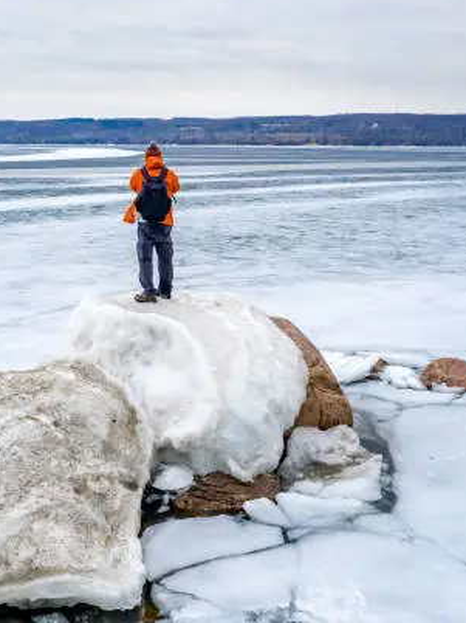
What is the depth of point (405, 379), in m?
5.920
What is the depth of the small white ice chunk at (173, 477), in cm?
415.2
